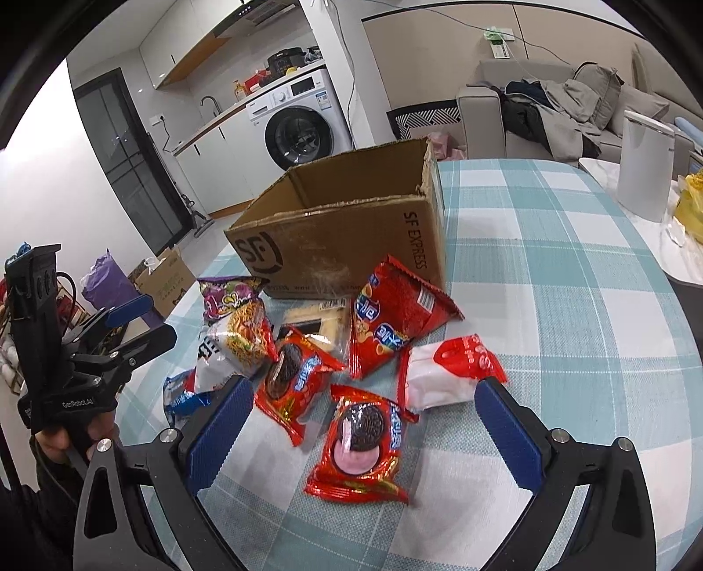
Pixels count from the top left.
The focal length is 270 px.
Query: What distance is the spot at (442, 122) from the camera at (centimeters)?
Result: 154.0
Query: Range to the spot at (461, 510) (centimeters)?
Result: 11.5
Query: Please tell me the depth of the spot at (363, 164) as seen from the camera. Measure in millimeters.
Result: 297
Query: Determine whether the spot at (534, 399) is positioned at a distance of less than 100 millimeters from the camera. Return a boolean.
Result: false
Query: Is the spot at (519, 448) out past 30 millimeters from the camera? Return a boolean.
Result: true
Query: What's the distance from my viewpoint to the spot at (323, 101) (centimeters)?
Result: 119.8
